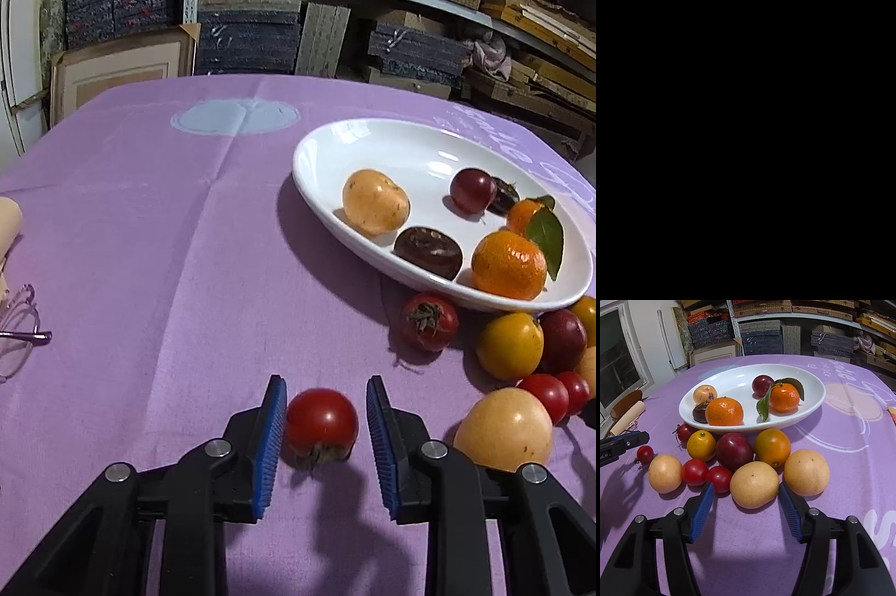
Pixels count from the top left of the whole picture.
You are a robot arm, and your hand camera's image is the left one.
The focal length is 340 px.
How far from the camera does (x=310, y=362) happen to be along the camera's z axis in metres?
0.164

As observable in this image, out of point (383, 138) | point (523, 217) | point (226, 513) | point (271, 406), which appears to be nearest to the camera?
point (226, 513)

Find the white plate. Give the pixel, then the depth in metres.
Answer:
(325, 145), 0.263 metres

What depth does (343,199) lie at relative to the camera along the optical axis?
0.201m

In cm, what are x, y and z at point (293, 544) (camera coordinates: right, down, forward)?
(-0.4, 9.6, 10.7)

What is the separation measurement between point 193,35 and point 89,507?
4.408 ft

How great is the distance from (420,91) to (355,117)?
3.298ft

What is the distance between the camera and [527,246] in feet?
0.527

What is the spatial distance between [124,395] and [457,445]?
0.501 ft

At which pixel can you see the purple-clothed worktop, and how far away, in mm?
(161,229), 223 mm

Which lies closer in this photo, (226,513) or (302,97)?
(226,513)

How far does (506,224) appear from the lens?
0.764 ft

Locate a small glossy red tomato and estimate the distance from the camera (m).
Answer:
[323, 420], 0.107 m

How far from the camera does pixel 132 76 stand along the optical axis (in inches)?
37.41

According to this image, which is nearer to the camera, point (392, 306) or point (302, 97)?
point (392, 306)

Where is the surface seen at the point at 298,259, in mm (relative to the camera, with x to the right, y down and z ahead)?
(0, -24, 211)

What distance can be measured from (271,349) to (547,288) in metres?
0.198

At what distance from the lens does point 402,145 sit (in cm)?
30.6

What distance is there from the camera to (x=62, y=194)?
251 mm

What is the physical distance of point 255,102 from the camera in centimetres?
41.9
